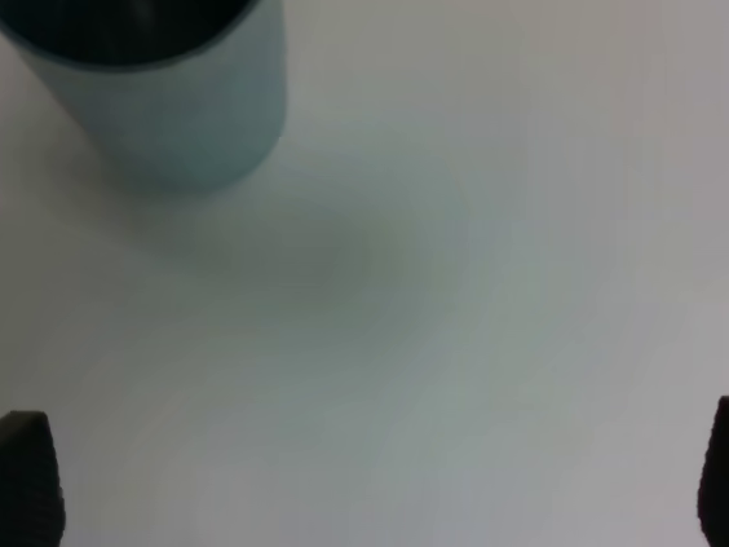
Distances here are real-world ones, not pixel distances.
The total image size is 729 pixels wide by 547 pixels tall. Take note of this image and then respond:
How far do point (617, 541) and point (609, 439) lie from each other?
30mm

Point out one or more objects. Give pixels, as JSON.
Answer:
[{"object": "teal cup", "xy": [157, 75]}]

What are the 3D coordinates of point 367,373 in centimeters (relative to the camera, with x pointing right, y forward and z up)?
(0.1, 24.4, -3.1)

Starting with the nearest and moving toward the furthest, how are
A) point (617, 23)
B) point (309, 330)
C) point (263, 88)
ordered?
point (263, 88) → point (309, 330) → point (617, 23)

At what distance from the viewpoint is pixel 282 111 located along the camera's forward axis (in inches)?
9.74

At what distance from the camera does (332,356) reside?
24.4 cm

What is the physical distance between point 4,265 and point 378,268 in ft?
0.385

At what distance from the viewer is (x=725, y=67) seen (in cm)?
28.3

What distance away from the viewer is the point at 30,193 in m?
0.252

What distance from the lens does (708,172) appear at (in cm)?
27.2

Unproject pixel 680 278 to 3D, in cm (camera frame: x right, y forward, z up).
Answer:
(10.5, 26.1, -0.2)

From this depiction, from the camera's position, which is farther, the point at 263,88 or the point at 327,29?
the point at 327,29

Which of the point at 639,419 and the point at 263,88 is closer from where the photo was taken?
the point at 263,88

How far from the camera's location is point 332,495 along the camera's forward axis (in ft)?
0.765

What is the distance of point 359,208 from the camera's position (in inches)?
10.13

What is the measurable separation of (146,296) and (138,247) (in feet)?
0.054

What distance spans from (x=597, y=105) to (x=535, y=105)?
0.022 metres

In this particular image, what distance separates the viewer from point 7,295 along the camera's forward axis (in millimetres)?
243
